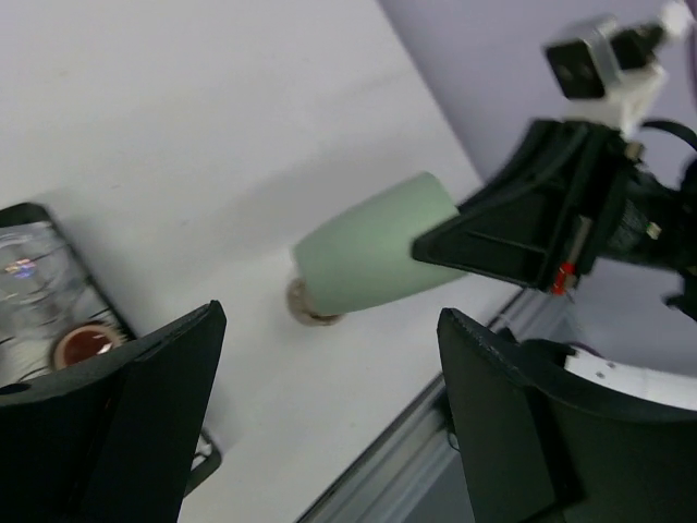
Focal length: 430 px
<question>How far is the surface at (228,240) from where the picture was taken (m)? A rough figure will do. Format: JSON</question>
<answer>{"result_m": 0.51}</answer>
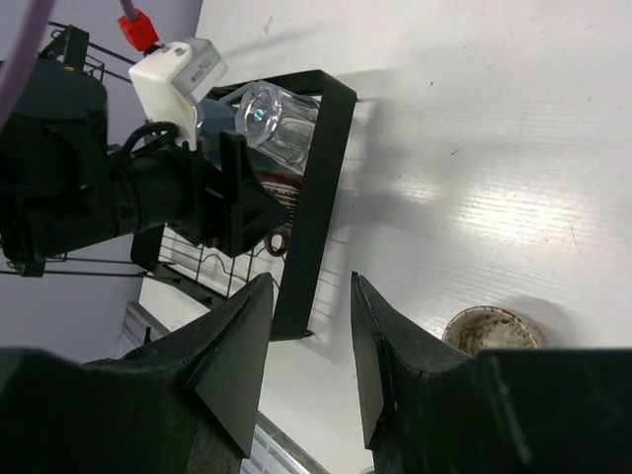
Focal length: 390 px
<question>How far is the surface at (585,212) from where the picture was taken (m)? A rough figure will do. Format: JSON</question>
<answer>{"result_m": 0.28}</answer>
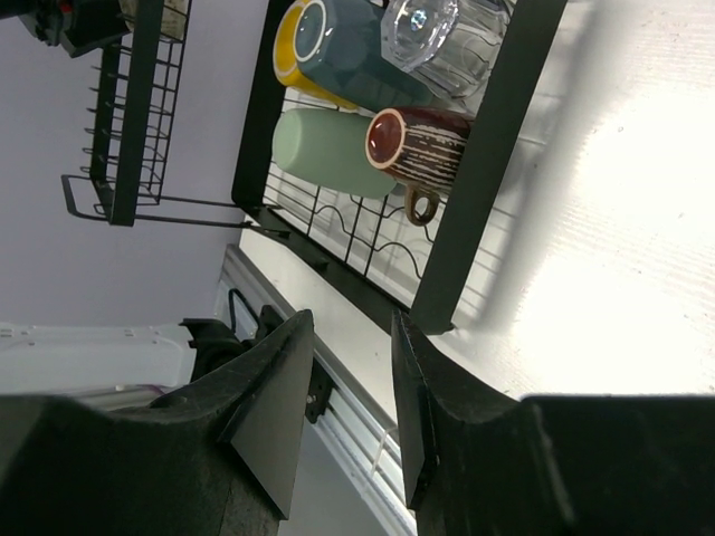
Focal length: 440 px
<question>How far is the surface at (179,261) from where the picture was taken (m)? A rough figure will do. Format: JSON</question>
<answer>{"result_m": 0.77}</answer>
